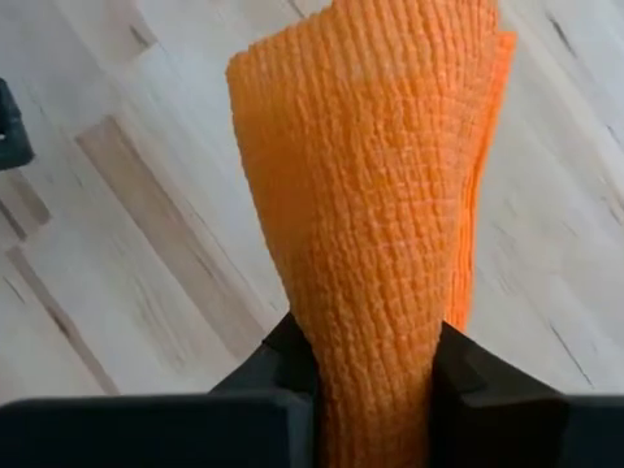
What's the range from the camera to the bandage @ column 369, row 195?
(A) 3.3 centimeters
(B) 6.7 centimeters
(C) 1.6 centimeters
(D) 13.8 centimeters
B
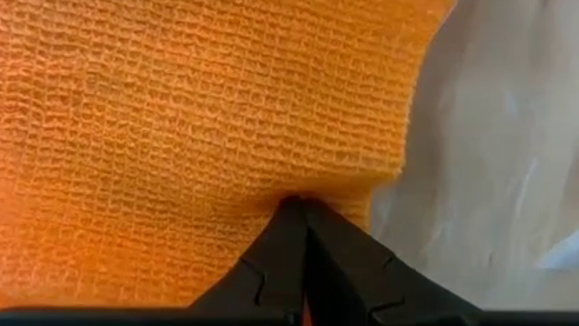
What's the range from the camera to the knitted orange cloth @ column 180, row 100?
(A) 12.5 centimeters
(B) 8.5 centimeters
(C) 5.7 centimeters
B
